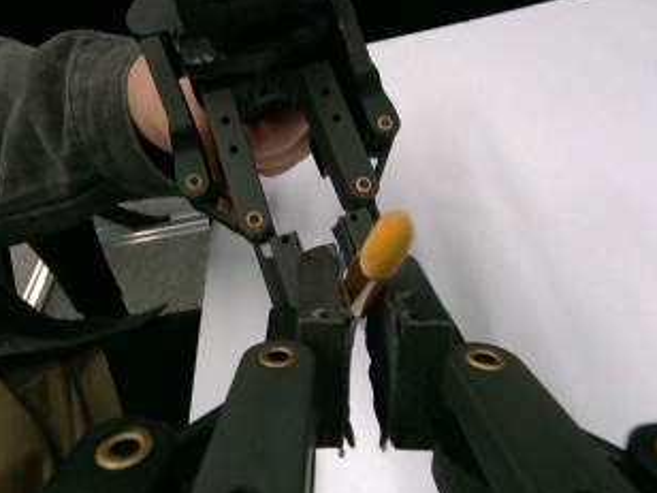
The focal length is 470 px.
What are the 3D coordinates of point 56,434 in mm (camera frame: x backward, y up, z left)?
(-335, -140, 203)

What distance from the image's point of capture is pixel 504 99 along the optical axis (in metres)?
0.38

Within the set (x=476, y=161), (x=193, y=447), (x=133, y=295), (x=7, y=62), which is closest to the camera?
(x=193, y=447)

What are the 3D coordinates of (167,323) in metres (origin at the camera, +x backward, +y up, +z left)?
(-0.474, -0.080, 0.168)

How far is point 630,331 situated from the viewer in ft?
0.78

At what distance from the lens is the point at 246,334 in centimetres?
27.8

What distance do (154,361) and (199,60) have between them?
34.1 centimetres

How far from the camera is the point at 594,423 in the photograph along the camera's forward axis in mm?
213

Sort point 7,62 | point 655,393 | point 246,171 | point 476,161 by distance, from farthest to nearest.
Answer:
point 476,161 > point 7,62 > point 655,393 > point 246,171

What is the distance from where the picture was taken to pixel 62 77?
9.95 inches

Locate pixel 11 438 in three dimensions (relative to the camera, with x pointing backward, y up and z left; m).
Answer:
(-0.305, -0.131, 0.217)

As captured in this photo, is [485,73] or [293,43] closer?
[293,43]

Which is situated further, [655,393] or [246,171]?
[655,393]

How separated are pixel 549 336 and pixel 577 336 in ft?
0.04

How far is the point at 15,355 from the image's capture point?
359 mm

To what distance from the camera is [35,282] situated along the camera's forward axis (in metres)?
1.05

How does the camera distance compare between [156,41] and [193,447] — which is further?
[156,41]

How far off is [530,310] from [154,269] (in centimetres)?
103.4

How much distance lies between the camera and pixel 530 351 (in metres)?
0.24

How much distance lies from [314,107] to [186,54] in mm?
45

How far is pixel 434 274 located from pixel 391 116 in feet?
0.47

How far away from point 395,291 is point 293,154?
138 millimetres

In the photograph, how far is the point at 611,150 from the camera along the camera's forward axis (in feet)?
1.06
